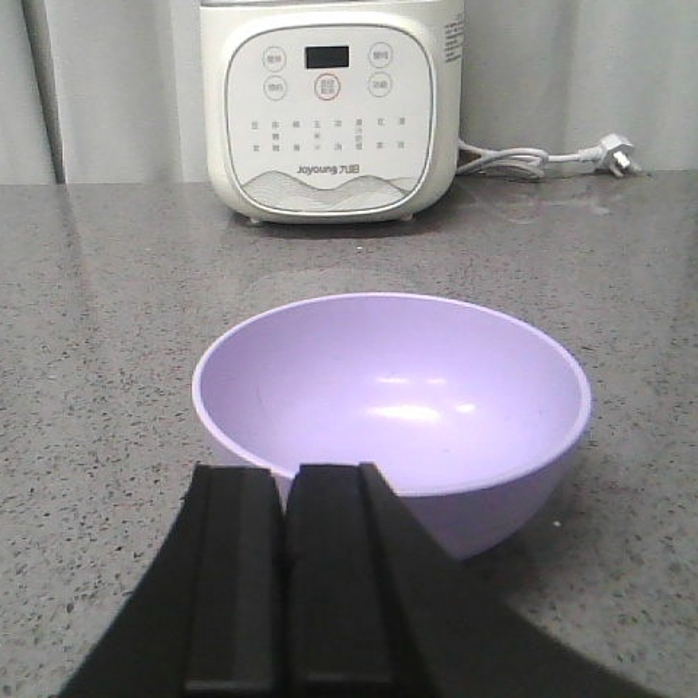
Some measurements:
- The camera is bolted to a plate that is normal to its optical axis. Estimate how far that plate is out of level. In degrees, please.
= 62
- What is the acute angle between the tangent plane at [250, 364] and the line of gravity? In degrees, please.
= 25
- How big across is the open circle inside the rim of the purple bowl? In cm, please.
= 12.9
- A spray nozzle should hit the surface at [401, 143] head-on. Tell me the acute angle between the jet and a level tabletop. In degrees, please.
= 3
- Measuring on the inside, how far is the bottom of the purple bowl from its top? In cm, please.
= 4.9
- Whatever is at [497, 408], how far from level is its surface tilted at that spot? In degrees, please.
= 61
